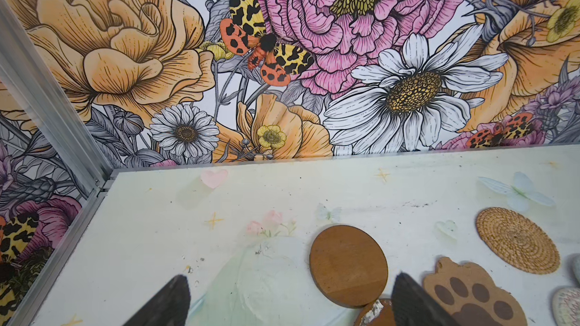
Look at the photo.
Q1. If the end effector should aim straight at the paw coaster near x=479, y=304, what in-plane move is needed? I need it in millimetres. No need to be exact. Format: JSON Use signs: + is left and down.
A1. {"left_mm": -243, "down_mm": 209}

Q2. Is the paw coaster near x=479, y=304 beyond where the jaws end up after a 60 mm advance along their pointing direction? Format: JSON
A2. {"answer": true}

